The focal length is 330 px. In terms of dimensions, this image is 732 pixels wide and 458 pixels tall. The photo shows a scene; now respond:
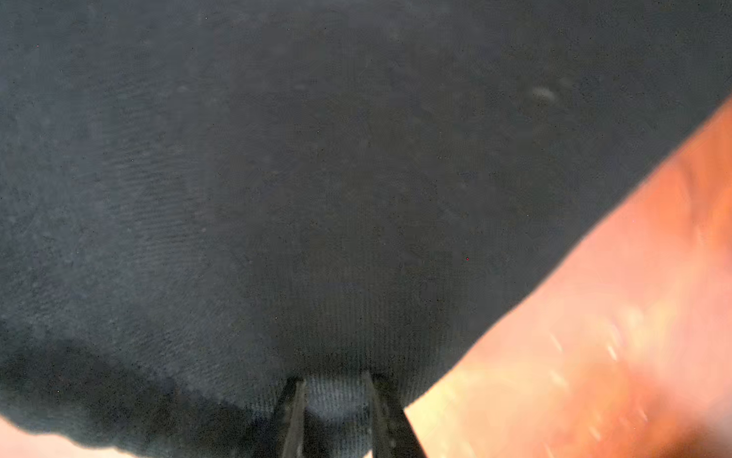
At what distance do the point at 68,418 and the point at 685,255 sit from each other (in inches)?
6.93

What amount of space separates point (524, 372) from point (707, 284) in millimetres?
63

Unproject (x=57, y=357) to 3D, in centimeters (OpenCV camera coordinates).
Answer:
(-7.5, 2.9, 7.7)

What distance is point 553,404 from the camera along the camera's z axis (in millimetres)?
126

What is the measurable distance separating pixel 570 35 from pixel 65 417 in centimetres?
15.3

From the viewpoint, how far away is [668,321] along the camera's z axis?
0.120m

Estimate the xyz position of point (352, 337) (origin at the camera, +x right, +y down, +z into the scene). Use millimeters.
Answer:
(-4, 27, 91)

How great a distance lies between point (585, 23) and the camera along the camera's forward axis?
0.277ft

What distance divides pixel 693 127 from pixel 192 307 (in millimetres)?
136

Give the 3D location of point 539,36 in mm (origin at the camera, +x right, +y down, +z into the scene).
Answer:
(42, -44, 84)

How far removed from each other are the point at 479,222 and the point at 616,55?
0.169ft

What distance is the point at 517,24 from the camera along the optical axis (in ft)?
0.267

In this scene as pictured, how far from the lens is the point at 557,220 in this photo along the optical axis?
0.316 ft

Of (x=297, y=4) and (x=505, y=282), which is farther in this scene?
(x=505, y=282)

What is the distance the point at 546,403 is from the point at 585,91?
96mm

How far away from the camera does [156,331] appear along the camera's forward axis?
8.2cm

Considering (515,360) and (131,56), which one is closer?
(131,56)

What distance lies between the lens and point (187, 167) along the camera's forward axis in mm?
74

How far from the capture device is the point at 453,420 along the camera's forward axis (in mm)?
117

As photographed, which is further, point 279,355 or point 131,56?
point 279,355

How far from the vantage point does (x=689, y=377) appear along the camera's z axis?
5.36 inches
